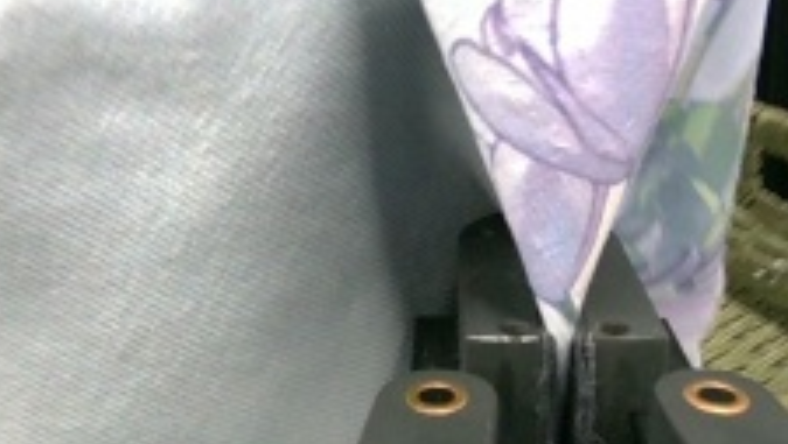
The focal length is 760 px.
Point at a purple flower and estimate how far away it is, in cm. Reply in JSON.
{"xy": [565, 71], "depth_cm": 8.3}
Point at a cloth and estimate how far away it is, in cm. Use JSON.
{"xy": [110, 180], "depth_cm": 11.5}
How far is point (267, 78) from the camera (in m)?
0.121
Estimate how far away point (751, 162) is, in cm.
38.1
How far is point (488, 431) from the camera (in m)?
0.067
